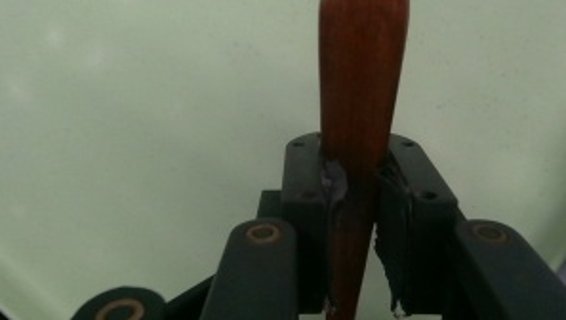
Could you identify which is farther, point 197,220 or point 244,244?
point 197,220

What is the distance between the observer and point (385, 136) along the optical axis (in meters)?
0.088

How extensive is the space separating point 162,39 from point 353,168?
0.128m

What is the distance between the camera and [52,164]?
0.209 m

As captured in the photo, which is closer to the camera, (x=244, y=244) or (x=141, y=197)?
(x=244, y=244)

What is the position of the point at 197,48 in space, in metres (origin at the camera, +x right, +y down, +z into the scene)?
(-0.037, -0.048, 0.180)

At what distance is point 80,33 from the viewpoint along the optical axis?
0.198 meters

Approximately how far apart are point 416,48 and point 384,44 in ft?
0.274

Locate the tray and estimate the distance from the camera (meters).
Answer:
(103, 60), 0.195 meters

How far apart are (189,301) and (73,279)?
16.7 centimetres

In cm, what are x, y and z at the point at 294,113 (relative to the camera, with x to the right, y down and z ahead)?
(0.5, -1.9, 16.8)

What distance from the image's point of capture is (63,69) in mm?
203

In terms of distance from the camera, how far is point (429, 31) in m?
0.149

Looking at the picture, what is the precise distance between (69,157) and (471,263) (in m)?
0.194

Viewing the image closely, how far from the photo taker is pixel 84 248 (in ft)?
0.674

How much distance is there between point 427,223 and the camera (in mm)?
75

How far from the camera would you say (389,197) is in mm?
86

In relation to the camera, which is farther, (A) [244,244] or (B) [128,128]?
(B) [128,128]
